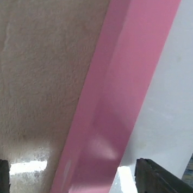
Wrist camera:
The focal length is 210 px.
Find the gripper displacement, left-right and up-down in the camera view, that aligns it with the pink rail at pixel (112, 112). Answer in meters.

right by 0.016m / up by 0.028m

